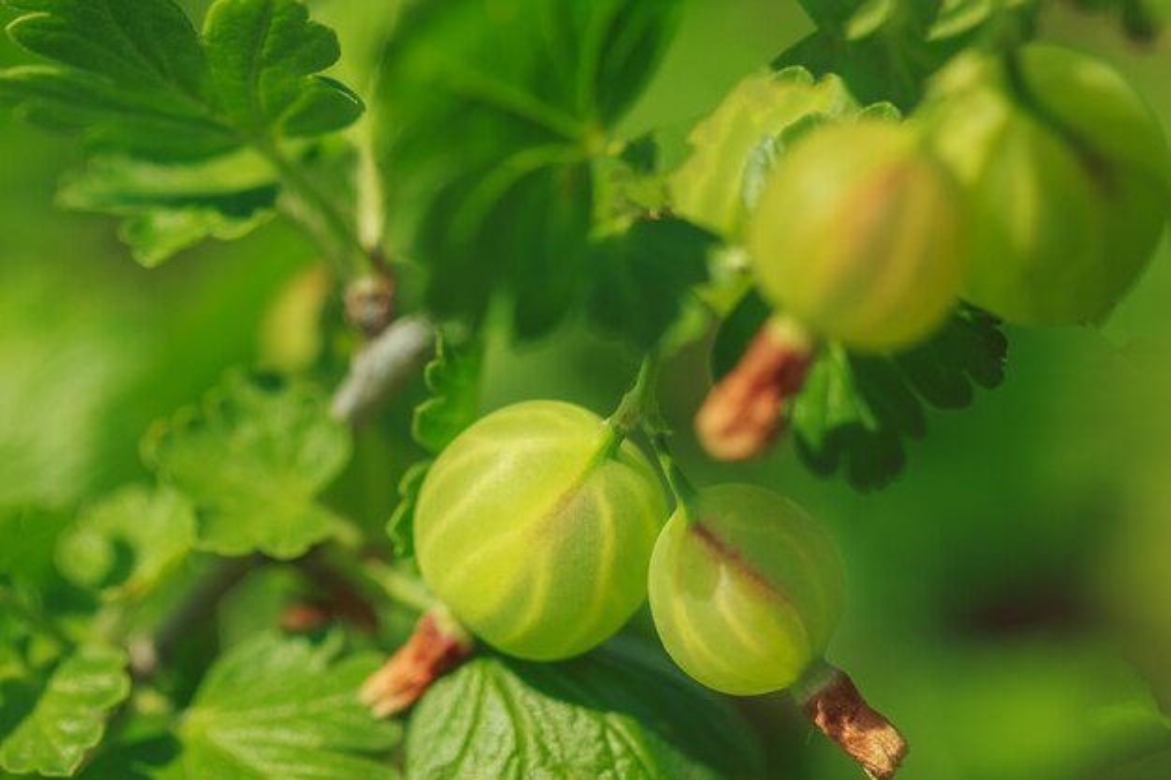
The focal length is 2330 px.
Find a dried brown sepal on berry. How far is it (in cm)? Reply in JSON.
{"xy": [756, 393], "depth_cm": 11.5}
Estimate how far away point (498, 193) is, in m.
0.132
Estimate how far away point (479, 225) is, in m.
0.131
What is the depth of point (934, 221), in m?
0.108
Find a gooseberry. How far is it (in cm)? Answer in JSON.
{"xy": [539, 528], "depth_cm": 13.2}
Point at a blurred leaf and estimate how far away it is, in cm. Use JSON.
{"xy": [876, 390], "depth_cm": 14.3}
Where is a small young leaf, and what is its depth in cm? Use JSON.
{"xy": [174, 201], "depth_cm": 16.3}
